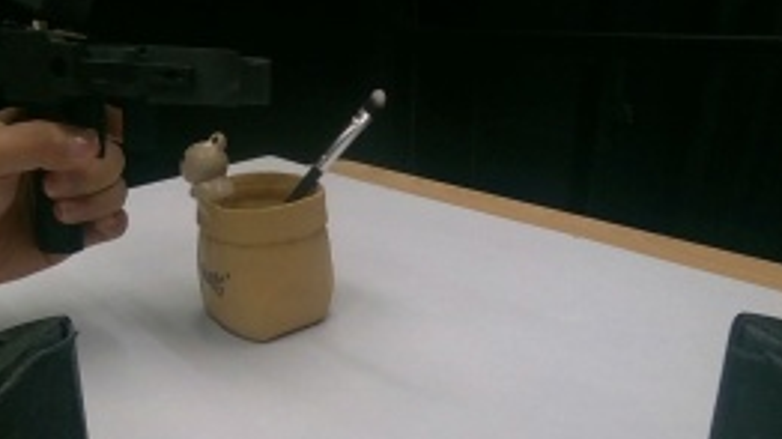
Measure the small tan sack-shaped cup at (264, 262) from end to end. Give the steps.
True span: about 9.5 cm
Opposite edges: (254, 175), (273, 335)
Apparent span = sqrt((273 - 254)^2 + (335 - 175)^2) = 161 px
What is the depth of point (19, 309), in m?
0.41
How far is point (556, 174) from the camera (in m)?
1.58
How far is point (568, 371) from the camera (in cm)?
32.2
